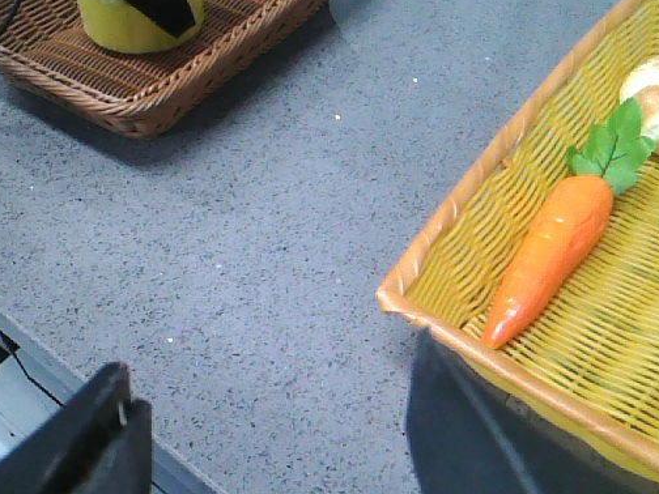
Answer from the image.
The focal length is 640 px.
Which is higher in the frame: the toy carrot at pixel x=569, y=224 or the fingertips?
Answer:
the toy carrot at pixel x=569, y=224
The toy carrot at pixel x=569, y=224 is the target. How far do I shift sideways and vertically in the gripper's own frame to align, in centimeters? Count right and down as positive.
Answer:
[+17.9, +6.2]
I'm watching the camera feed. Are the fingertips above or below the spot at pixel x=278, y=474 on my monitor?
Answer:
above
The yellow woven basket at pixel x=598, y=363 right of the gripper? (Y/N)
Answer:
Y
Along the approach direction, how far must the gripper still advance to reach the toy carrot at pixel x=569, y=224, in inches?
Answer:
10.5
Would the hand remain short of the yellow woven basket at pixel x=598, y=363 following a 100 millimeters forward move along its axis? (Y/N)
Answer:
Y
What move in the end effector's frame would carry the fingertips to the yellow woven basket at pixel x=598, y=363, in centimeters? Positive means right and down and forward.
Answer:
[+18.2, +12.6, +21.5]
